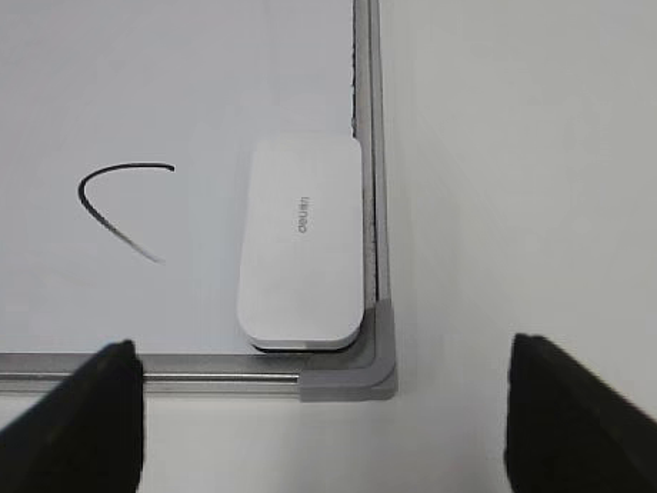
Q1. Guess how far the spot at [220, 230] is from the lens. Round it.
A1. Roughly 0.39 m.

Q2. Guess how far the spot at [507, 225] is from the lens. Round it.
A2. Roughly 0.39 m.

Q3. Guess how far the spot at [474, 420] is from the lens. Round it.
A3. Roughly 0.33 m.

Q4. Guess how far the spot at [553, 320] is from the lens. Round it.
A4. Roughly 0.36 m.

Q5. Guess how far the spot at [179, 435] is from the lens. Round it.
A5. Roughly 0.33 m.

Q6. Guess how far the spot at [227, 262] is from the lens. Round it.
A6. Roughly 0.37 m.

